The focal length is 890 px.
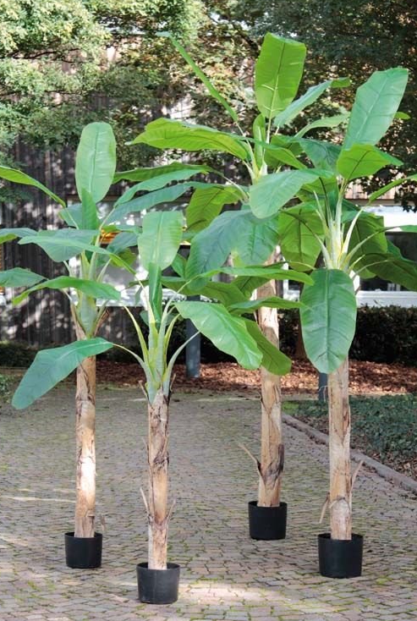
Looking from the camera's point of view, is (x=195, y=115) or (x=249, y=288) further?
(x=195, y=115)

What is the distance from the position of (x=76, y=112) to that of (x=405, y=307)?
8990 mm

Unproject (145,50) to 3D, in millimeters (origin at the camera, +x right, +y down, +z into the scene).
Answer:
(-1078, -4421, 15135)

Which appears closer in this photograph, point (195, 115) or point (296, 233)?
point (296, 233)

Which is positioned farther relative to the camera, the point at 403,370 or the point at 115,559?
the point at 403,370

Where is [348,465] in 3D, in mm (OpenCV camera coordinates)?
(861, 957, 5513)

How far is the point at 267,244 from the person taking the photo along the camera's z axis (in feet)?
17.5

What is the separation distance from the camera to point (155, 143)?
5.64 m

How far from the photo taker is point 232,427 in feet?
39.2

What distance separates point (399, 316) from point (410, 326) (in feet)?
1.05

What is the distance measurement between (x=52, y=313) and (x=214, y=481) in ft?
40.0

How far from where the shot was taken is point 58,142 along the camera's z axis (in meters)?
13.3

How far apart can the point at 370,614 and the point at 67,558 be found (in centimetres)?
199

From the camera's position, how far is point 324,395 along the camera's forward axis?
42.3 feet

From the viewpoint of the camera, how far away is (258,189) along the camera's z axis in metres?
4.67

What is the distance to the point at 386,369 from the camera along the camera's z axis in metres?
17.7

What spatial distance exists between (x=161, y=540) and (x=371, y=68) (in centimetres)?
965

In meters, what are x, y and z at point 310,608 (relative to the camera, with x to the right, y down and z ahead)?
(0.56, 1.65, 4.95)

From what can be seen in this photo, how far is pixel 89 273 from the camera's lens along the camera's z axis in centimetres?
552

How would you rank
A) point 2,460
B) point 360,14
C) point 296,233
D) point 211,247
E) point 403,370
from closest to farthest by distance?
point 211,247 → point 296,233 → point 2,460 → point 360,14 → point 403,370

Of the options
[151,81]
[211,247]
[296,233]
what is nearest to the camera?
[211,247]

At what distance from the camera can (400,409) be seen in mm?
11014

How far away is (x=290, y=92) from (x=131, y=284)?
1.67 metres
